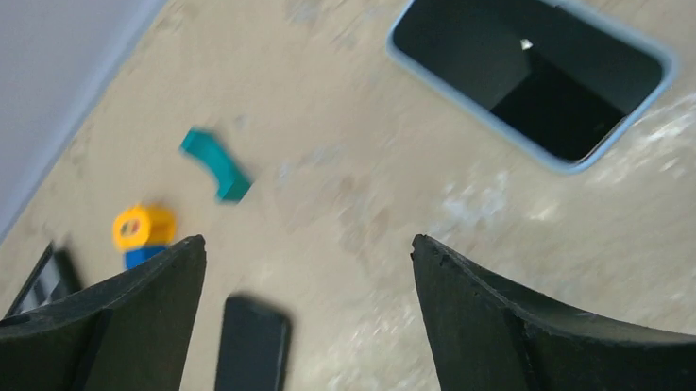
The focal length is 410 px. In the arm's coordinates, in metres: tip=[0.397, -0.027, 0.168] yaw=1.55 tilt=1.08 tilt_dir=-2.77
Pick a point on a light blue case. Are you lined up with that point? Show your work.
Light blue case: pixel (526, 144)
Where the gripper would land if it went straight down: (438, 260)
Offset right in the picture ~ 0.059 m
Offset up in the picture ~ 0.067 m
Picture right, in the arm's axes = (cos(yaw), sin(yaw)) = (cos(1.55), sin(1.55)) = (0.021, 1.000)
Picture up, in the arm's axes = (-sin(yaw), cos(yaw)) = (-1.000, 0.021)
Move = offset right * picture right + offset up * picture up = 0.059 * (0.021, 1.000) + 0.067 * (-1.000, 0.021) = (-0.066, 0.060) m
Target = tip + move = (0.397, -0.027) + (-0.066, 0.060) = (0.331, 0.033) m
Length of the move = sqrt((-0.066)**2 + 0.060**2) = 0.089 m
Lined up (within 0.02 m)? 0.089 >= 0.02, so no
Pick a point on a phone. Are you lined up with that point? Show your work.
Phone: pixel (256, 327)
Where the gripper would land if it went straight down: (438, 260)
Offset right in the picture ~ -0.155 m
Offset up in the picture ~ -0.057 m
Picture right, in the arm's axes = (cos(yaw), sin(yaw)) = (cos(1.55), sin(1.55)) = (0.021, 1.000)
Picture up, in the arm's axes = (-sin(yaw), cos(yaw)) = (-1.000, 0.021)
Move = offset right * picture right + offset up * picture up = -0.155 * (0.021, 1.000) + (-0.057) * (-1.000, 0.021) = (0.054, -0.156) m
Target = tip + move = (0.397, -0.027) + (0.054, -0.156) = (0.451, -0.183) m
Length of the move = sqrt(0.054**2 + (-0.156)**2) = 0.165 m
Lined up (within 0.02 m)? 0.165 >= 0.02, so no
